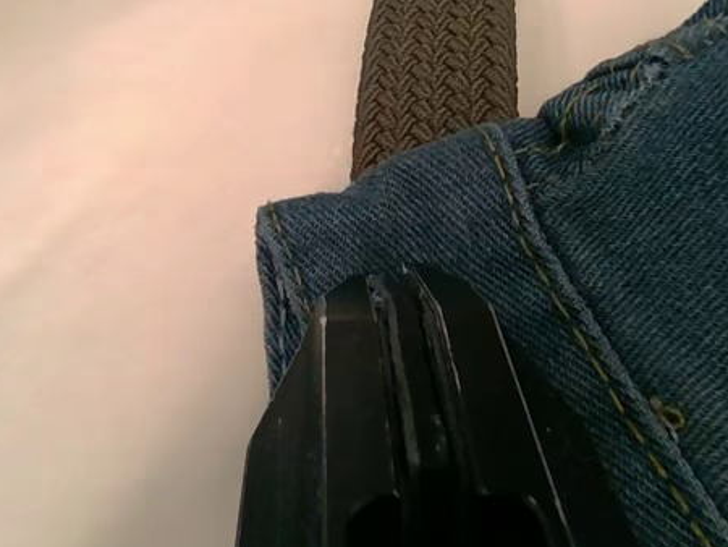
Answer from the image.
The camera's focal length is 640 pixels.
The distance from the camera to the spot at pixel (384,374) comes out to 6.8 cm.
The distance from the camera to the spot at pixel (613,123) comes out to 9.4 cm.
The distance from the camera to the spot at pixel (641,271) comes out to 8.7 cm.
The distance from the camera to the spot at pixel (398,445) comes out to 6.1 cm.
The distance from the camera to the spot at pixel (71,487) comes out to 11.0 cm.
